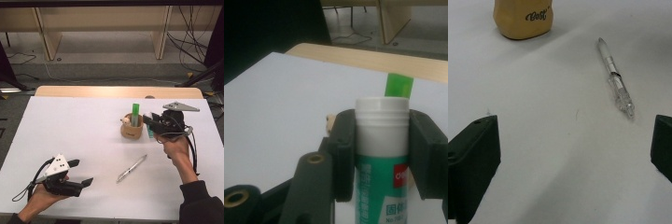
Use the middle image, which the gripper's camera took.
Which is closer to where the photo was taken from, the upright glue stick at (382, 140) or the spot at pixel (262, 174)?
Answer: The upright glue stick at (382, 140).
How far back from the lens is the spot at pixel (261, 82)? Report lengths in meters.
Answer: 0.487 meters.
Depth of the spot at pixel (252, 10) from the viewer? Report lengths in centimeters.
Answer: 110.8 centimeters.
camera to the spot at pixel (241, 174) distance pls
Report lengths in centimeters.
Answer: 31.0 centimeters.
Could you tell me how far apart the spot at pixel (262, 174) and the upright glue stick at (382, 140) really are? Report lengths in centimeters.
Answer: 26.5 centimeters.
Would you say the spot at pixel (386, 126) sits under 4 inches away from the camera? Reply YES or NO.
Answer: YES.
